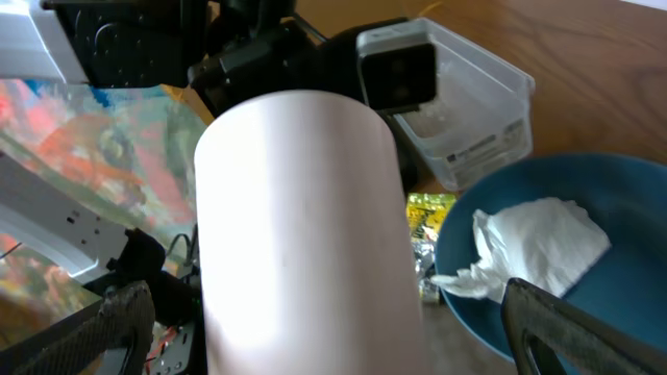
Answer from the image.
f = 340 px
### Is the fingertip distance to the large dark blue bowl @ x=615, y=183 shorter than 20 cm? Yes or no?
no

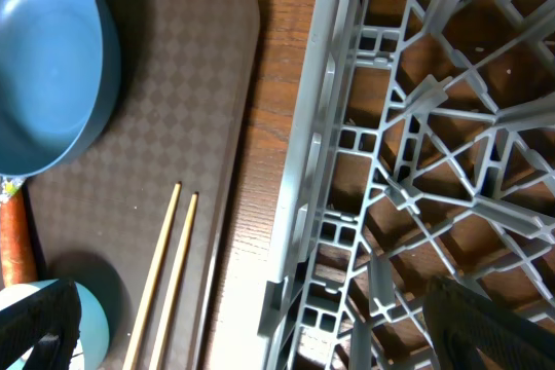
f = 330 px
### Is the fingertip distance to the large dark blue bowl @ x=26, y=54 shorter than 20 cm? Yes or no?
no

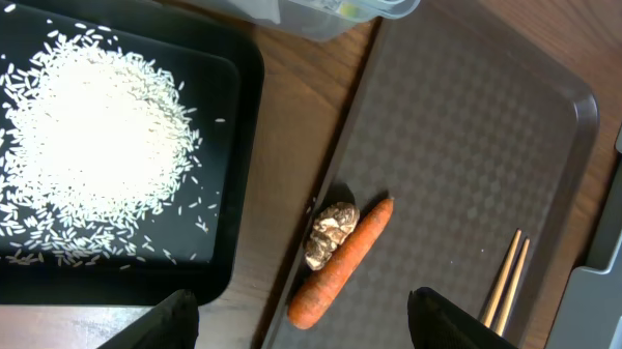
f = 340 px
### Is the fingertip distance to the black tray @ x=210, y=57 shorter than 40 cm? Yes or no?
yes

